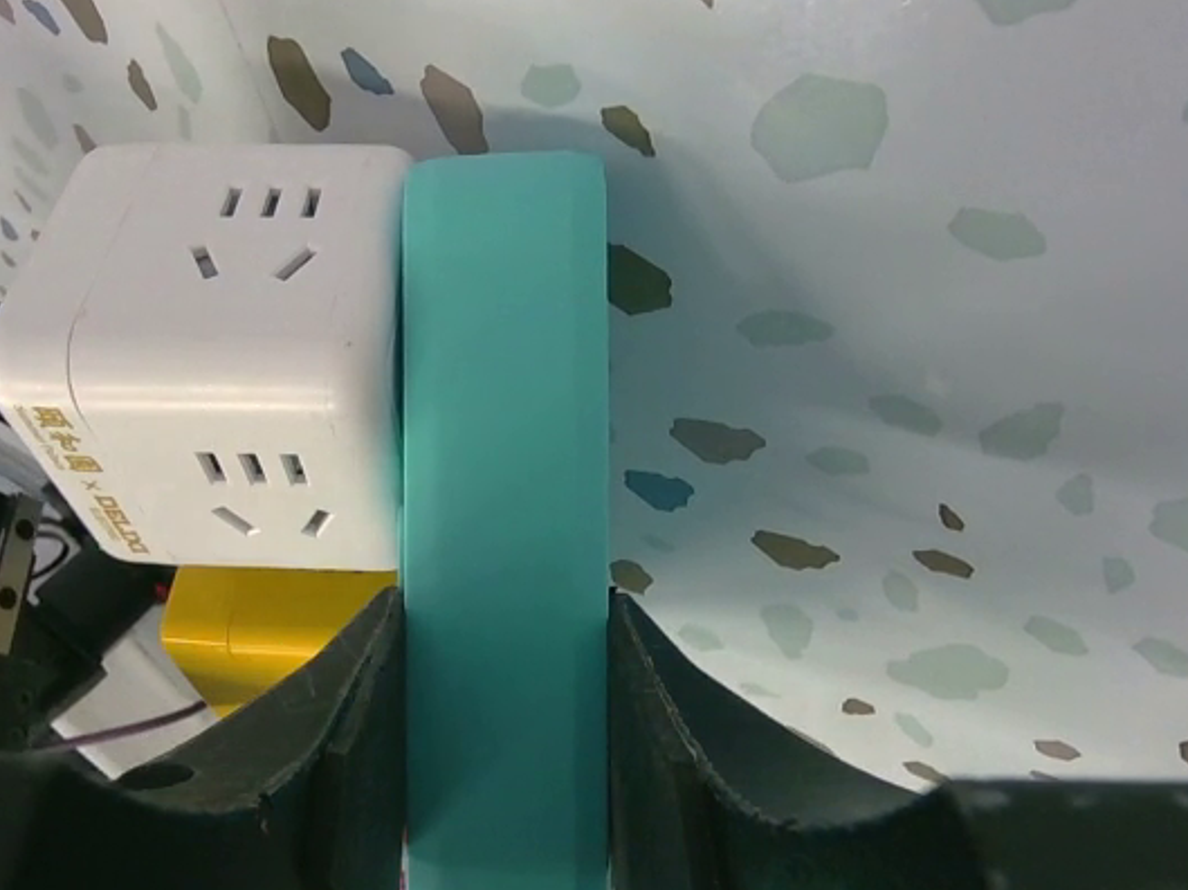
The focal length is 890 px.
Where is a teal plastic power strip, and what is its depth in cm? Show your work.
Position in the image: (506, 230)
Endpoints: (403, 588), (607, 587)
Size in the image = sqrt((607 - 403)**2 + (588 - 587)**2) = 204 px
Actual size ~ 3.0 cm
Depth = focal length * actual size / size in the image = 890 * 3.0 / 204 = 13.1 cm
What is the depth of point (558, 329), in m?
0.129
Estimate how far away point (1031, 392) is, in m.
0.126
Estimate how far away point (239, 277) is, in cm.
13.0
